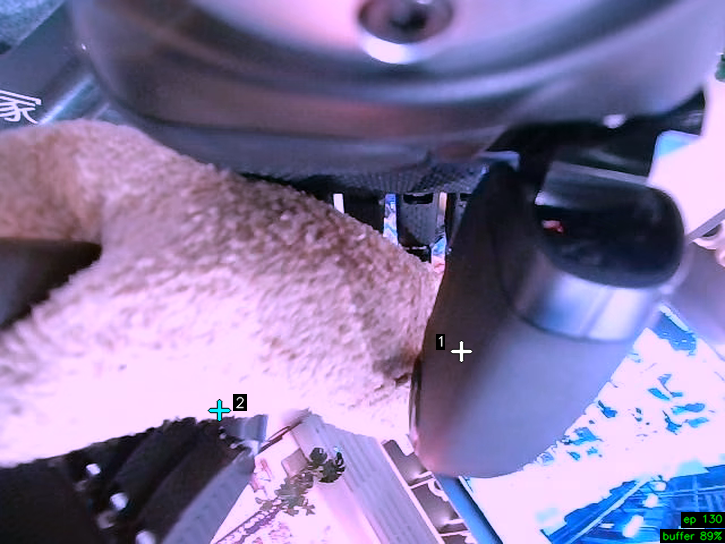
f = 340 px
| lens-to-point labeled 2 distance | 84 millimetres |
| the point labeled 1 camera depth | 66 millimetres |
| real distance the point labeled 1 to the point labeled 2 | 61 millimetres |
